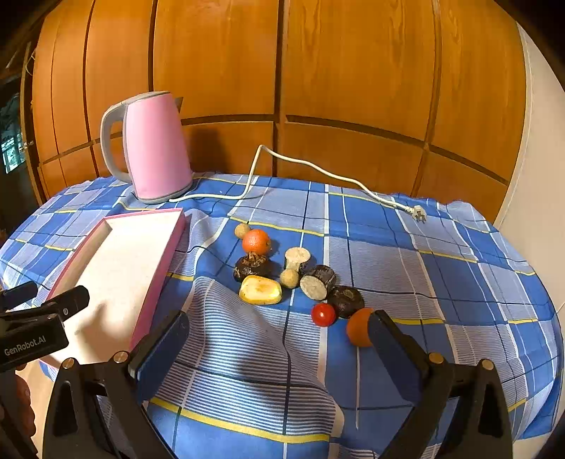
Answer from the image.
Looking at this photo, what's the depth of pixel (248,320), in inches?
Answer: 8.1 in
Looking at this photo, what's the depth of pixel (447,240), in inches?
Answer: 14.1 in
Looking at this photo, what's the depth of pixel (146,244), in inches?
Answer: 12.1 in
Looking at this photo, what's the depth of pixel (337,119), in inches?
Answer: 17.1 in
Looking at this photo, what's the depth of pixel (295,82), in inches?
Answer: 15.5 in
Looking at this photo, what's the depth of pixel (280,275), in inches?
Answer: 10.3 in
